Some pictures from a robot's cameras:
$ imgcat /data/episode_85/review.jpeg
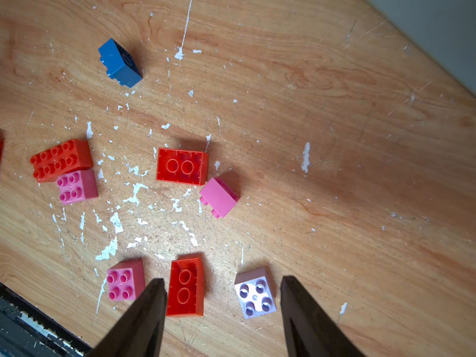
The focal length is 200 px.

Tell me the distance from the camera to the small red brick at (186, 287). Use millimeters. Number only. 203
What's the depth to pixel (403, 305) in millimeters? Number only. 199
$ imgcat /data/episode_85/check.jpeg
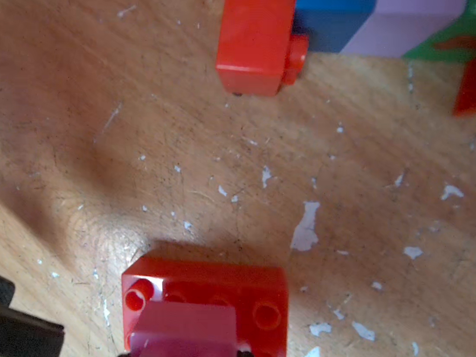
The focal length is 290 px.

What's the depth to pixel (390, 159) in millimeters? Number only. 119
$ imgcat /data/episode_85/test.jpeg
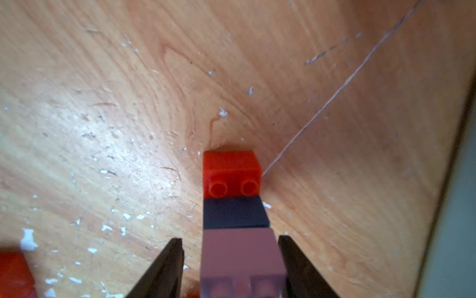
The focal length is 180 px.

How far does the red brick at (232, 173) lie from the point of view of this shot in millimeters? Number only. 90
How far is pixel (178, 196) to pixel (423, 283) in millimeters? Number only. 276
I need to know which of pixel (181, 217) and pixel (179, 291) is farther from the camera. pixel (181, 217)
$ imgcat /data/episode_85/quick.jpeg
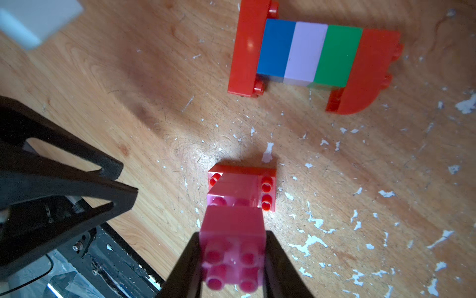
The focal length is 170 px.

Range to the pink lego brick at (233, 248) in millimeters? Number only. 75
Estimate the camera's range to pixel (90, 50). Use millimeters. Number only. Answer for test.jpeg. 77
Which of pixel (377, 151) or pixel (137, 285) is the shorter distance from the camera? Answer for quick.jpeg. pixel (377, 151)
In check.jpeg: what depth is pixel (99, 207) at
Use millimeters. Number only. 126
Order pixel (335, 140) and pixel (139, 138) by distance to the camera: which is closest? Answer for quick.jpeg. pixel (335, 140)
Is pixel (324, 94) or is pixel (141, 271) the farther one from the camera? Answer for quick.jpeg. pixel (141, 271)
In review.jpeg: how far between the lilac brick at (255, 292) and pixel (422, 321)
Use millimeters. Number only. 152
